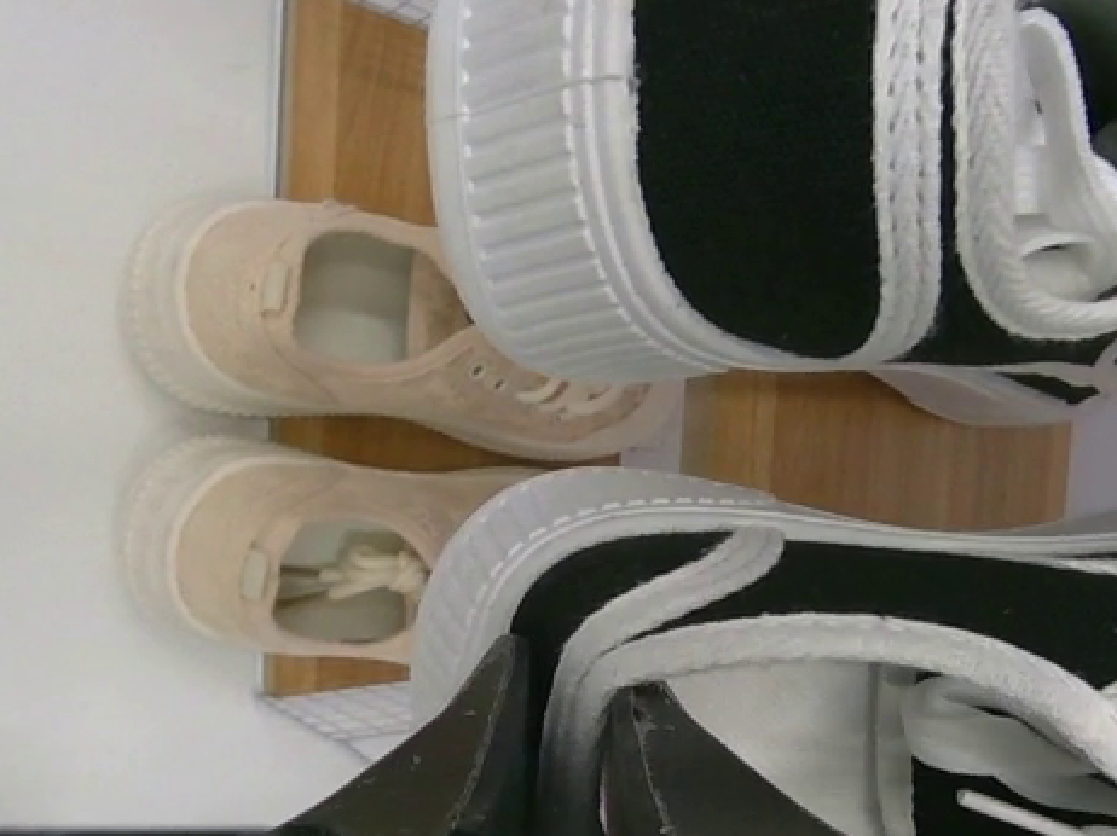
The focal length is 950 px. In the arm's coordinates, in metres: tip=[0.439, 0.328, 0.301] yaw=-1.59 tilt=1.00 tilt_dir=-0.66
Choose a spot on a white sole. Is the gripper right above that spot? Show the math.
White sole: pixel (552, 515)
Spot straight below the gripper: (65, 508)
Error right in the picture ≈ 0.002 m
Error up in the picture ≈ 0.022 m
Picture right, in the arm's axes = (cos(yaw), sin(yaw)) = (cos(-1.59), sin(-1.59)) = (-0.019, -1.000)
Picture up, in the arm's axes = (-sin(yaw), cos(yaw)) = (1.000, -0.019)
Move = error right × picture right + error up × picture up = 0.002 × (-0.019, -1.000) + 0.022 × (1.000, -0.019) = (0.022, -0.002) m
New position = tip + move = (0.439, 0.328) + (0.022, -0.002) = (0.461, 0.326) m
Distance to move = √(0.022² + (-0.002)²) = 0.022 m
Lined up (within 0.02 m)? 0.022 ≥ 0.02, so no
